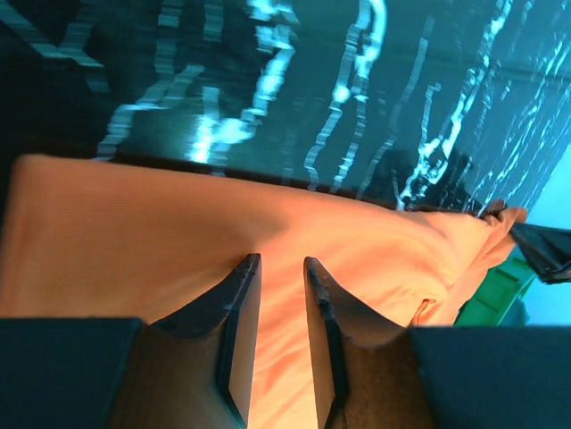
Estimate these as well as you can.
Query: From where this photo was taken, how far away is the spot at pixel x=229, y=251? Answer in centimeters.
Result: 13.8
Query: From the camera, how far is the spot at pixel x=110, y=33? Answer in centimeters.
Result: 8.2
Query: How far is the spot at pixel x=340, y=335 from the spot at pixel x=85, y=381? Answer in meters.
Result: 0.047
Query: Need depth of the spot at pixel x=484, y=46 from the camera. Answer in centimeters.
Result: 21.9
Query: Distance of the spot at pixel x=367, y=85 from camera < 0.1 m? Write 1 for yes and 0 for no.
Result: 0
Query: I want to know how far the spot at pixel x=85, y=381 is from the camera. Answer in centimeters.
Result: 3.1
